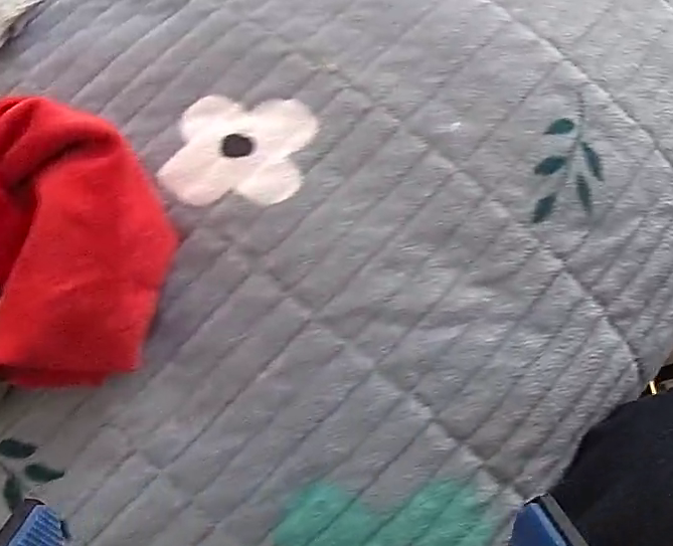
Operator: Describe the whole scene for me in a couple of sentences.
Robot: A grey quilted cover with printed flowers and leaf sprigs fills most of the view, and a bunched red cloth lies on it at the left. The tips of two blue gripper jaws show at the bottom edge, and there is something dark in the lower right corner.
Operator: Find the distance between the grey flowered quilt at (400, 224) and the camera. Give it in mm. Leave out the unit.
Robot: 211
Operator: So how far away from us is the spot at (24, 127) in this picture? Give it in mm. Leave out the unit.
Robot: 168
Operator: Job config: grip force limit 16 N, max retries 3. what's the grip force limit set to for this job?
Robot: 16 N
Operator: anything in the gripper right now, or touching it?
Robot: No, nothing is held between the two jaws.
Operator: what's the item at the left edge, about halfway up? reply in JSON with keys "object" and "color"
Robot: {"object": "cloth", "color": "red"}
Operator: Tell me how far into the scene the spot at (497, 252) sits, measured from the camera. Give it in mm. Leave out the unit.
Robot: 212
